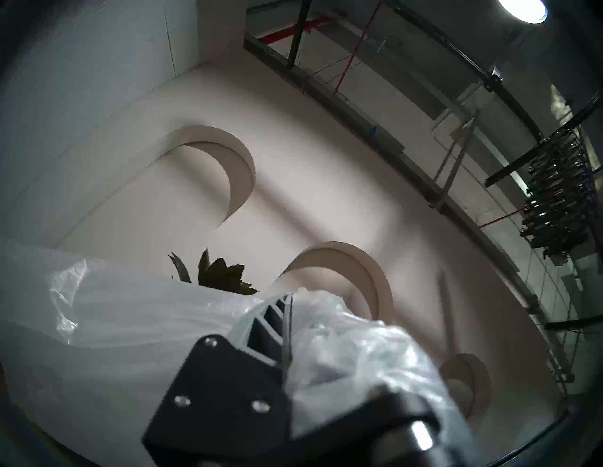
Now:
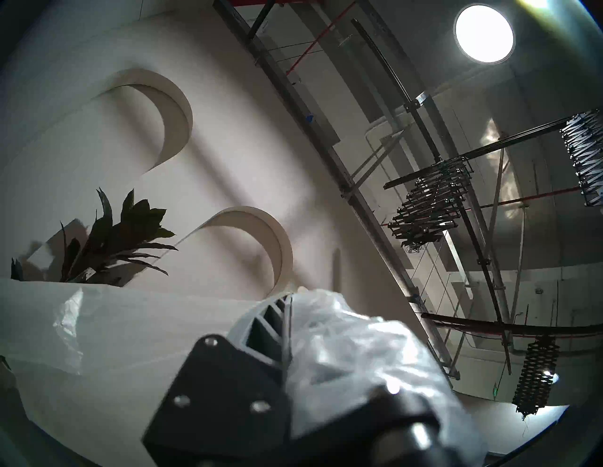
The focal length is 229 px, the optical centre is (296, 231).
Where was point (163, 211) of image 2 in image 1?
[241, 267]
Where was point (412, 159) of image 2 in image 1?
[493, 148]
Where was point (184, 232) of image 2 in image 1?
[268, 283]
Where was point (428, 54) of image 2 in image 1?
[471, 33]
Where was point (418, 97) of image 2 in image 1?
[494, 71]
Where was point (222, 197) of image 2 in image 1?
[300, 237]
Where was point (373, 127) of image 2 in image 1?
[438, 123]
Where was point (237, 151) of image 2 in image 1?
[305, 185]
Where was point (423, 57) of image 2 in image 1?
[468, 37]
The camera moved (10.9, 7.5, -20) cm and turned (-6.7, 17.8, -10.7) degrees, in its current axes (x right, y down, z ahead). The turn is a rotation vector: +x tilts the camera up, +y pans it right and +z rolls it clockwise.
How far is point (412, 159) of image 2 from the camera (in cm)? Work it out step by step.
Match in image 1: (493, 148)
Lens distortion: too large to triangulate
Depth ~ 366.7 cm
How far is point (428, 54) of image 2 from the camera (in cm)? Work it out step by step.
Match in image 1: (471, 33)
Lens distortion: too large to triangulate
Depth ~ 255.3 cm
